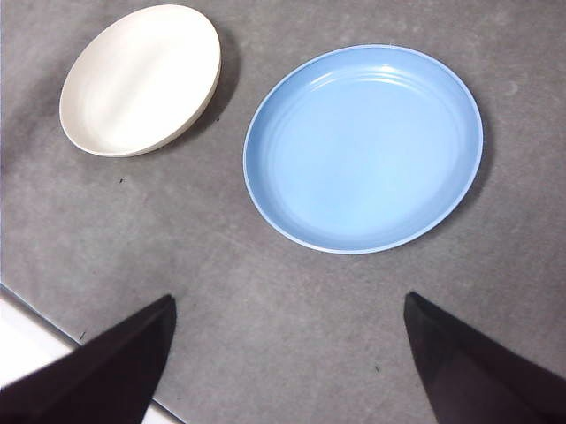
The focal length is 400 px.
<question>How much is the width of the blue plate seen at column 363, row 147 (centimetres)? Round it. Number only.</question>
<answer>20</answer>
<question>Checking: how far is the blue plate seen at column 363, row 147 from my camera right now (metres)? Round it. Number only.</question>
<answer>0.36</answer>
